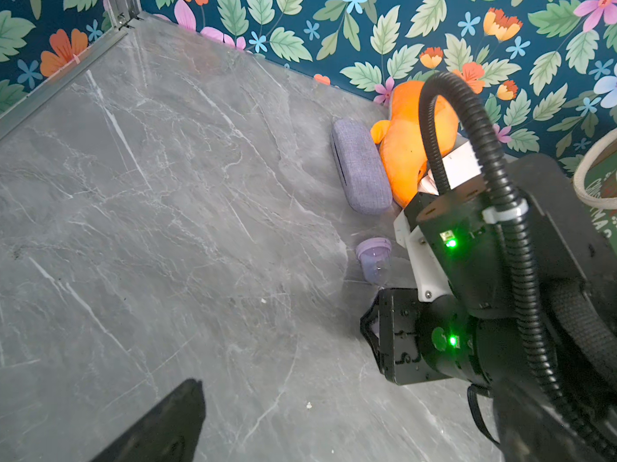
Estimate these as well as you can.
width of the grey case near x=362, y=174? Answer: 6.2 cm
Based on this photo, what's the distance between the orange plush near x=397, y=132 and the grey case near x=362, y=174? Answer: 9.1 cm
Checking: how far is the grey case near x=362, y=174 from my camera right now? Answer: 39.4 cm
